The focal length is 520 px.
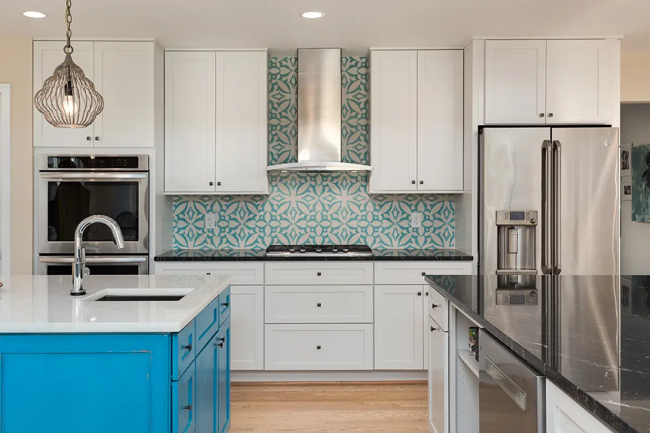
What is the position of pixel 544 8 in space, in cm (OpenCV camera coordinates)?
(134, -127, 315)

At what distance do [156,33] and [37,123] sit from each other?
106 centimetres

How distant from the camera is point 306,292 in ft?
12.2

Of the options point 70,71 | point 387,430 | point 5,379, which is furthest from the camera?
point 387,430

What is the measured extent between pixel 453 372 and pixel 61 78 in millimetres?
2109

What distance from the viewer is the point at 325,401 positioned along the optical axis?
3430 millimetres

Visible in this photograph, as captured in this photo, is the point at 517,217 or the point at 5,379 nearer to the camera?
the point at 5,379

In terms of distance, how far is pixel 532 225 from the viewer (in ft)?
11.7

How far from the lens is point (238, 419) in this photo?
312 cm

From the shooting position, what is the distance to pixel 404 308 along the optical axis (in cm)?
372

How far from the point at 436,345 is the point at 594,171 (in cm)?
193

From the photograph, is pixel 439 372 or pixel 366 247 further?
pixel 366 247

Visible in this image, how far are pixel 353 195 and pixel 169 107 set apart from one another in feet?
5.28

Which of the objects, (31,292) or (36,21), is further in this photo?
(36,21)

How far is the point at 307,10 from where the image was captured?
3.19 m

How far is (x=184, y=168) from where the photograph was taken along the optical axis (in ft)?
12.9

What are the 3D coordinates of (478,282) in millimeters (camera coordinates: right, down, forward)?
(700, 303, 2357)

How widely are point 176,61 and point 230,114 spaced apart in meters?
0.57

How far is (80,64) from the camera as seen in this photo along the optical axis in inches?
145

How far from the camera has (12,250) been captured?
3.67m

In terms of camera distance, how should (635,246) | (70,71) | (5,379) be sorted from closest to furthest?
(5,379)
(70,71)
(635,246)

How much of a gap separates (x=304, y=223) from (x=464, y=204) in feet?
4.30

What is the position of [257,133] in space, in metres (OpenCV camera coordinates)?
(-0.52, -0.63, 3.94)
